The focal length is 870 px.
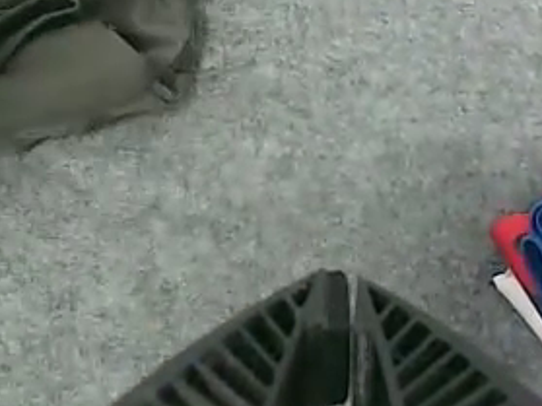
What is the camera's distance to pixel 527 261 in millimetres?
334

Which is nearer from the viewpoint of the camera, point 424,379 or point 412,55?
point 424,379

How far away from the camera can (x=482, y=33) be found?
1.336 ft

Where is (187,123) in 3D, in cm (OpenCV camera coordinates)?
(-3.4, -3.3, 37.1)

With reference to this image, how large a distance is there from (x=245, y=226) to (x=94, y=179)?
0.061 m

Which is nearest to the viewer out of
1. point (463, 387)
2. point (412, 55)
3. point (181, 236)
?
point (463, 387)

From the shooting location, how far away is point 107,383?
33.2cm

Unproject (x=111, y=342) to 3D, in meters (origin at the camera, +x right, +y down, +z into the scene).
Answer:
(-0.057, 0.051, 0.337)

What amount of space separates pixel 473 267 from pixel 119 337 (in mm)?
144

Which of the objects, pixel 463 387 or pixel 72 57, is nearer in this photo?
pixel 463 387

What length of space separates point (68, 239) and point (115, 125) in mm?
50

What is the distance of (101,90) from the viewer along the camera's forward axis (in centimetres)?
37.0

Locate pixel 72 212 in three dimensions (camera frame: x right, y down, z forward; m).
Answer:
(-0.075, 0.003, 0.352)

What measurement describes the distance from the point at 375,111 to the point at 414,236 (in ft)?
0.194

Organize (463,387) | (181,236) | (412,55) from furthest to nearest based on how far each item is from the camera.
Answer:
(412,55)
(181,236)
(463,387)

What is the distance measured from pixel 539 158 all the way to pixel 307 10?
0.126 m

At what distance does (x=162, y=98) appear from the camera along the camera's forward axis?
37.4cm

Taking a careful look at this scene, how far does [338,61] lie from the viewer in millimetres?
392

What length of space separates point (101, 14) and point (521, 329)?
0.721ft

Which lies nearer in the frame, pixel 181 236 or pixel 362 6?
pixel 181 236

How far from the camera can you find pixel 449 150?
15.03 inches

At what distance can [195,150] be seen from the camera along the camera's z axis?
367 mm

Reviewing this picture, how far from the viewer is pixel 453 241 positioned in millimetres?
367
